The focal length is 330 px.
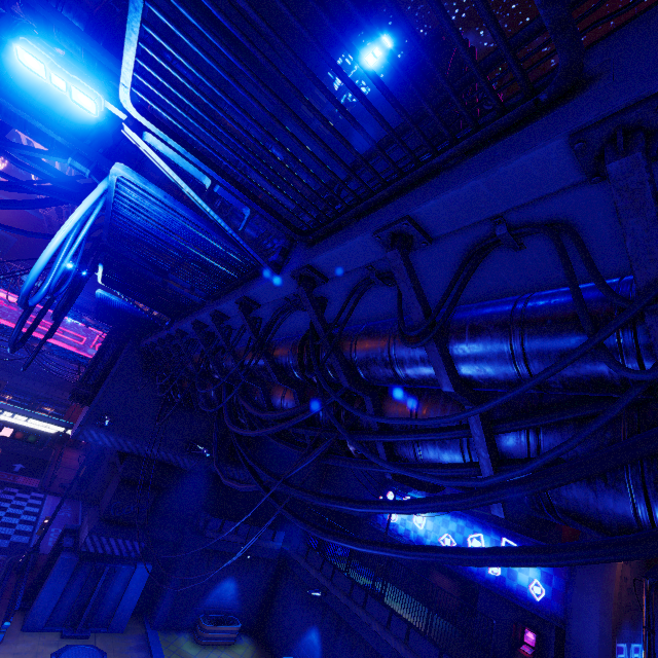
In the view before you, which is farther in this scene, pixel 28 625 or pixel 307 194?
pixel 28 625

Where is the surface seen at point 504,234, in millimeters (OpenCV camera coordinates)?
(1360, -730, 2553)

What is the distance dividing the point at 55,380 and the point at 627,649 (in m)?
63.1

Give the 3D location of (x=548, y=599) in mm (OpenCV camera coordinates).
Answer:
(10227, 12622, 15328)

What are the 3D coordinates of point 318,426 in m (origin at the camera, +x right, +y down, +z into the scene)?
(-0.20, 1.78, 6.04)

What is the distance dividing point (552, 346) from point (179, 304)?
8.17m

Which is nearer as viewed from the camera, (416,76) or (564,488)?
(564,488)

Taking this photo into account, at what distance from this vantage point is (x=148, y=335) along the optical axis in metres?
14.2

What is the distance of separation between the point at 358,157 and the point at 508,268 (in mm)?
1650

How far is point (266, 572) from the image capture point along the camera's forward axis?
1980cm

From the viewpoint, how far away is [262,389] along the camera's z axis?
23.7 ft

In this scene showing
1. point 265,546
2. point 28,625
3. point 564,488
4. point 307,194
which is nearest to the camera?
point 564,488

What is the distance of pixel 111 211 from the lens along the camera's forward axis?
4.99 metres

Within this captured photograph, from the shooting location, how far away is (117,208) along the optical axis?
5066 millimetres

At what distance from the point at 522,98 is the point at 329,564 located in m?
21.1

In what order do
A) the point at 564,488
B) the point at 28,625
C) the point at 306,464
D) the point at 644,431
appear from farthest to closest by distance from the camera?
the point at 28,625
the point at 306,464
the point at 564,488
the point at 644,431

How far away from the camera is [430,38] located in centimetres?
724

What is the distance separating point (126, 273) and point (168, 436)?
1226cm

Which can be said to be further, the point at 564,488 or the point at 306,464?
the point at 306,464

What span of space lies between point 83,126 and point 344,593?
67.2 feet

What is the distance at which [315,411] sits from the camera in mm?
5383

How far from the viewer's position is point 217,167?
3.45 m

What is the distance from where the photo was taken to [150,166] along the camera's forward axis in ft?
25.0
